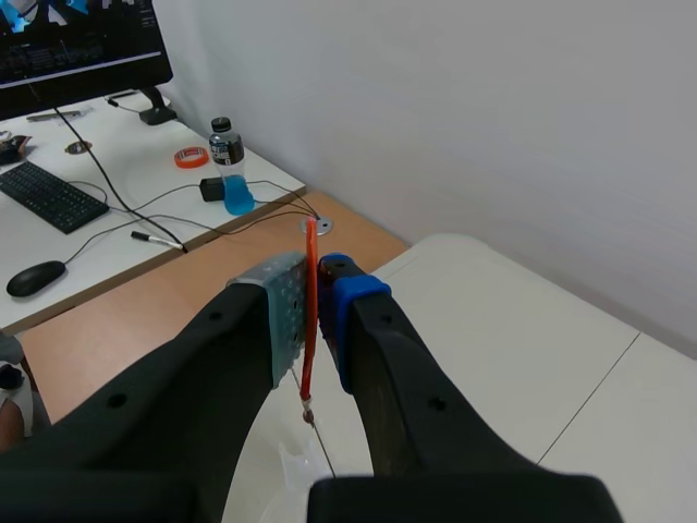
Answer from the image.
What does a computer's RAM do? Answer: It temporarily holds the data and programs the computer is using so the processor can reach them quickly.
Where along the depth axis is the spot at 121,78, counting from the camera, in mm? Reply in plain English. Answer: I'd say 1128 millimetres.
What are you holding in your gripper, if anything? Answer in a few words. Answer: A thin, orange-red, stick-like object
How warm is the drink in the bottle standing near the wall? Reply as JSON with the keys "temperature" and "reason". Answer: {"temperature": null, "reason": "I can't tell how warm a drink is from a photo."}
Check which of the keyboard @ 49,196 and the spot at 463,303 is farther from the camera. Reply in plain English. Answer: Probably the keyboard @ 49,196.
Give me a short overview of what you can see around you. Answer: My two dark gripper fingers are in front of me, over pale and wood-coloured surfaces beside a plain light wall. To the left is a white desk with a monitor, a keyboard, a mouse, a roll of orange tape, cables and a bottle of blue liquid. Part of a person shows at the left edge.
